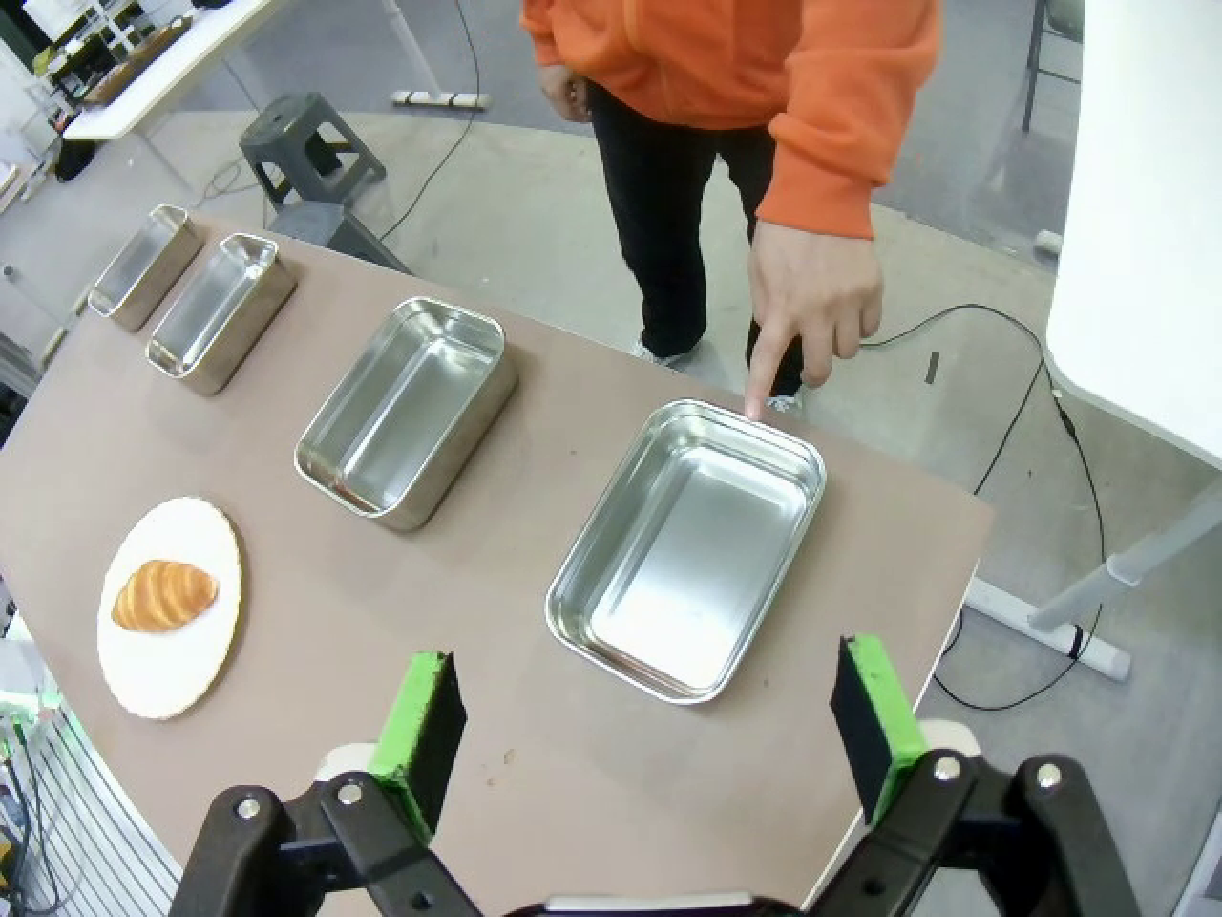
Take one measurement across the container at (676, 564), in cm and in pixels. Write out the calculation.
Real size ~ 18.8 cm
Edge pixels: (617, 676), (753, 423)
Size in the image = sqrt((753 - 617)**2 + (676 - 423)**2) = 287 px
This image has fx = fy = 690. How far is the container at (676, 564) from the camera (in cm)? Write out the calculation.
Depth = focal length * real size / size in the image = 690 * 18.8 / 287 = 45.2 cm
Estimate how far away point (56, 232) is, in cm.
286.0
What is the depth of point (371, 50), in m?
2.697
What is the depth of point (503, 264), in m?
1.897
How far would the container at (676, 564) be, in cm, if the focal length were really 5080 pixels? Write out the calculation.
Depth = focal length * real size / size in the image = 5080 * 18.8 / 287 = 332.8 cm
